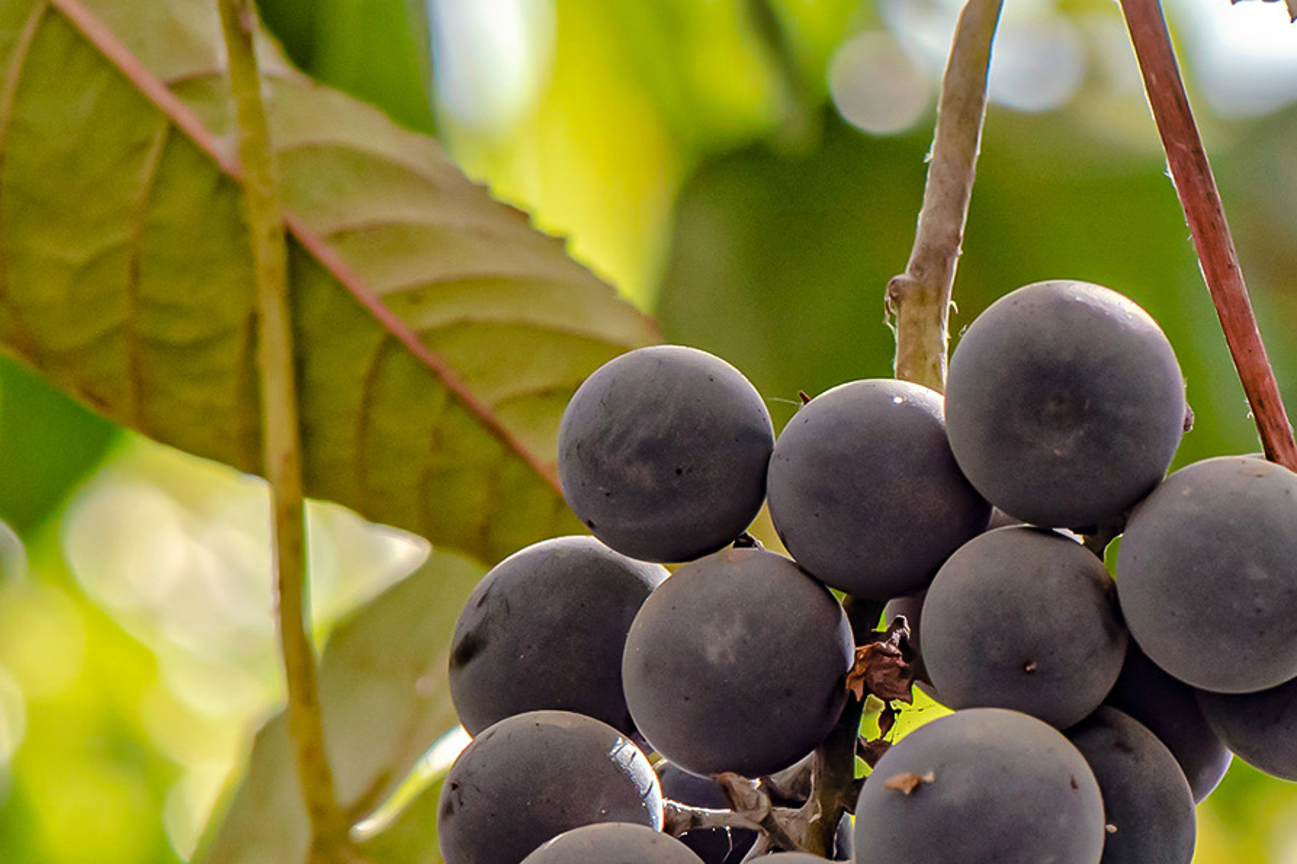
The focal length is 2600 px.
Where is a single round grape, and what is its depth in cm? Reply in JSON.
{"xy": [1063, 404], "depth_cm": 17.4}
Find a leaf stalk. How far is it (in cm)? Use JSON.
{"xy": [1196, 180], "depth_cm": 18.2}
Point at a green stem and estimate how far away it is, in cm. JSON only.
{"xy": [960, 121], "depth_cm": 19.2}
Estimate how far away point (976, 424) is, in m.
0.18
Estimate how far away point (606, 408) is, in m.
0.19
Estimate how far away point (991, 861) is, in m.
0.17
